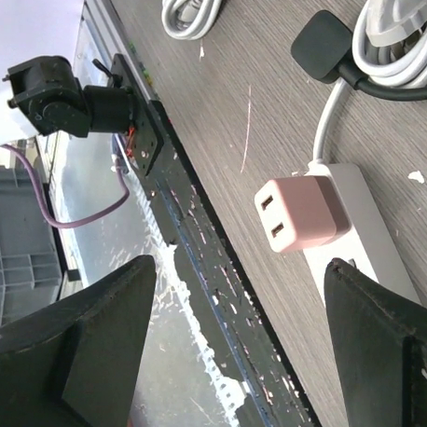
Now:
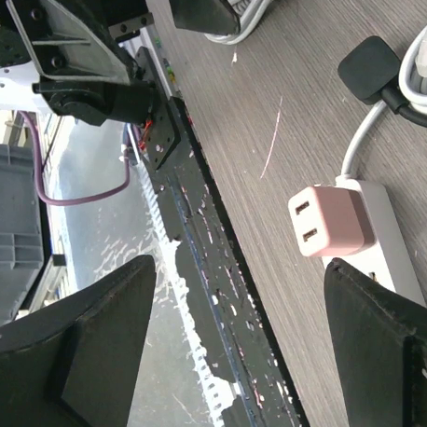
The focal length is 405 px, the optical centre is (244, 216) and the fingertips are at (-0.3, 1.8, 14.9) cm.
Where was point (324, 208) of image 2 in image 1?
[288, 200]
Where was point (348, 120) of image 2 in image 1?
[315, 102]
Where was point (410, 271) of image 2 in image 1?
[393, 253]
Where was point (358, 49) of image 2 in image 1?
[307, 28]
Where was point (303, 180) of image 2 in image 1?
[280, 169]
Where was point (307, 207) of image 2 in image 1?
[271, 201]
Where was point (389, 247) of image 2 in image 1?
[366, 231]
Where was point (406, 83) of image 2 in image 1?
[361, 55]
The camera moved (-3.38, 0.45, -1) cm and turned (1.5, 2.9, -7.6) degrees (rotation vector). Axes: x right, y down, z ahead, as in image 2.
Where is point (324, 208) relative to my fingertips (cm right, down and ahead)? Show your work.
In image 1: (288, 200)
Lens distortion: small
With the camera's turn undone = (288, 200) rotated by (-1.5, -2.9, 7.6) degrees = (268, 215)
Shift in x = 268 - 324 = -56 px
Pixels from centre = 268 - 244 = 24 px
Depth = (focal length * move right - pixels from centre * move ahead) / shift = (405 * (-3.38) - 24 * (-1)) / (-56) = (-1368.9 - (-24)) / (-56) = -1344.9 / (-56) = 24.0 cm
Right of the camera = (x - centre x) * depth / focal length = (324 - 244) * 24.0 / 405 = 4.7 cm
Down from the camera = (y - centre y) * depth / focal length = (208 - 216) * 24.0 / 405 = -0.5 cm
From the fingertips = (right, down, depth) - fingertips = (4.7, -0.5, 24.0) - (-0.3, 1.8, 14.9) = (5.0, -2.3, 9.1) cm
Between the fingers? no
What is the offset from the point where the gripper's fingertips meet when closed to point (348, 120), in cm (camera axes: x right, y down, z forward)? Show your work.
In image 1: (315, 102)
Lens distortion: small
With the camera's turn undone = (315, 102) rotated by (-1.5, -2.9, 7.6) degrees = (307, 123)
Shift in x = 307 - 348 = -41 px
Pixels from centre = 307 - 244 = 63 px
Depth = (focal length * move right - pixels from centre * move ahead) / shift = (405 * (-3.38) - 63 * (-1)) / (-41) = (-1368.9 - (-63)) / (-41) = -1305.9 / (-41) = 31.9 cm
Right of the camera = (x - centre x) * depth / focal length = (348 - 244) * 31.9 / 405 = 8.2 cm
Down from the camera = (y - centre y) * depth / focal length = (120 - 216) * 31.9 / 405 = -7.6 cm
From the fingertips = (right, down, depth) - fingertips = (8.2, -7.6, 31.9) - (-0.3, 1.8, 14.9) = (8.5, -9.4, 17.0) cm
Between the fingers? no
